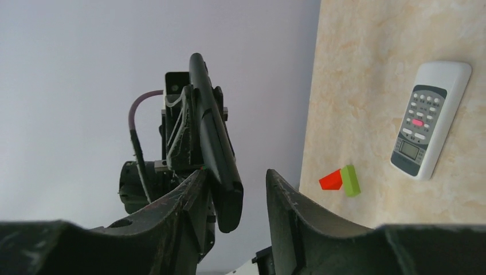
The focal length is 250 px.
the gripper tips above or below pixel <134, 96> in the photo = below
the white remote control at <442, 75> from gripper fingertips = 25.6 cm
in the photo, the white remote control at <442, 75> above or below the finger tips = above
